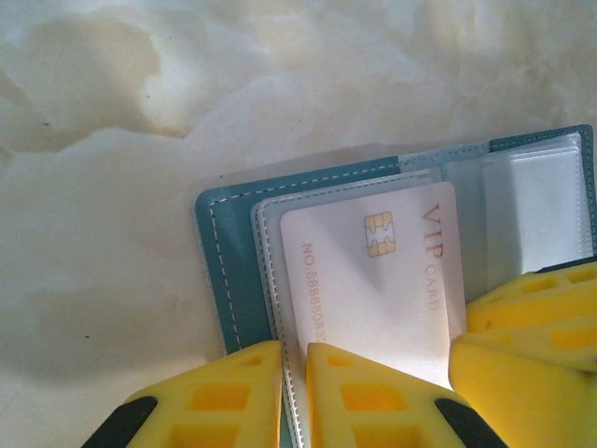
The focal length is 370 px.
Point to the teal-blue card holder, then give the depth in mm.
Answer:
[225, 271], 89 mm

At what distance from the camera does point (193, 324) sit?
89mm

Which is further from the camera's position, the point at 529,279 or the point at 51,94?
the point at 529,279

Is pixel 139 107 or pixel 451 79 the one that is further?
pixel 451 79

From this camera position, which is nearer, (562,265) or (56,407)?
(56,407)

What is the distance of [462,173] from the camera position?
0.120m

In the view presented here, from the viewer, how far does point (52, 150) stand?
0.246 feet

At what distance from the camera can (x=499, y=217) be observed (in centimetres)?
12.4

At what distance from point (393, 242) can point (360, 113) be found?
1.52 inches

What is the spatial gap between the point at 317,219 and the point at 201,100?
40 mm

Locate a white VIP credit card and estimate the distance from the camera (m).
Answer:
[373, 281], 0.098 m

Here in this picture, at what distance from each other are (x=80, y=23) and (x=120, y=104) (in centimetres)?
1.7

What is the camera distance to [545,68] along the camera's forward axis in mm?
142

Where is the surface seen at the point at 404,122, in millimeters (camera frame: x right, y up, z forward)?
(35, 32, 114)

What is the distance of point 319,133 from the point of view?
0.101 metres

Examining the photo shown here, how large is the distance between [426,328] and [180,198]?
0.252ft

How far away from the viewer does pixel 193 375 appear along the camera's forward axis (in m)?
0.072

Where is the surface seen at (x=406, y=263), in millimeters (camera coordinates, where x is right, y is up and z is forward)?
(31, -10, 101)

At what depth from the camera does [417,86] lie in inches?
4.53
